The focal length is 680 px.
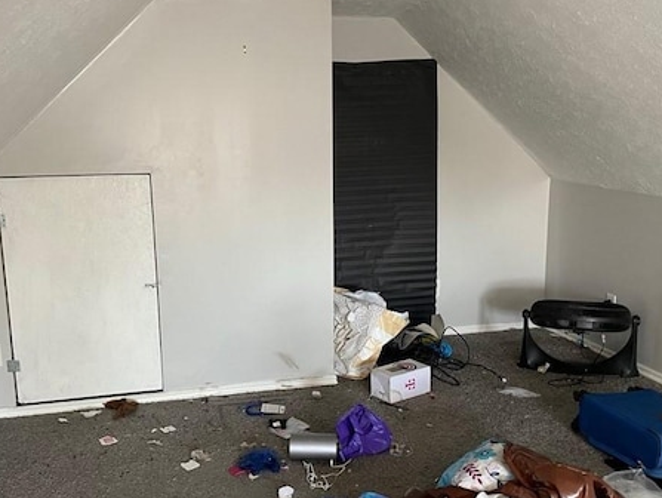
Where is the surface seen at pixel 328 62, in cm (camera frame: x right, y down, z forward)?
(-2, -99, 364)

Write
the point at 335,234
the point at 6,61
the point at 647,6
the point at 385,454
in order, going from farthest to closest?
the point at 335,234 > the point at 385,454 > the point at 647,6 > the point at 6,61

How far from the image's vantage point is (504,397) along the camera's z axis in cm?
373

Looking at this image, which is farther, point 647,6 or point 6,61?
point 647,6

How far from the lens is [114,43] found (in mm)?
3310

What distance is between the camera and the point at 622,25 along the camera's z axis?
8.88 feet

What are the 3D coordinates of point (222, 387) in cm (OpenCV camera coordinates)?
(-60, 77, 374)

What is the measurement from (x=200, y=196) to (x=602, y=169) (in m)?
2.37

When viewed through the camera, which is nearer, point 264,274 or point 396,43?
point 264,274

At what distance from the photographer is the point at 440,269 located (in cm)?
479

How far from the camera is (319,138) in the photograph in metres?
3.68

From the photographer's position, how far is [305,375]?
12.7 ft

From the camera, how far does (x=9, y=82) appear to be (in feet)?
7.53

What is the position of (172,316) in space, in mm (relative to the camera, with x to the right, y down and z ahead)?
(-854, 363, 3608)

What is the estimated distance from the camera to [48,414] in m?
3.47

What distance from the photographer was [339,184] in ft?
14.6

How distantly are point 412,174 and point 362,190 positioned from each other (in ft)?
1.23

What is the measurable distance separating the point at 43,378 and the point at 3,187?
1.01 metres

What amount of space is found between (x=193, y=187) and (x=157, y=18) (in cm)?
85

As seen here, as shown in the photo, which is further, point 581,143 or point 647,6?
point 581,143

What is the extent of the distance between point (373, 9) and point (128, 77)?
1.57 meters

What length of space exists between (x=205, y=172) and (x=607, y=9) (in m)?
1.99

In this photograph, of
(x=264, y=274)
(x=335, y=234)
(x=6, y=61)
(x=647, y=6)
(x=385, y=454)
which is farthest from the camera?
(x=335, y=234)
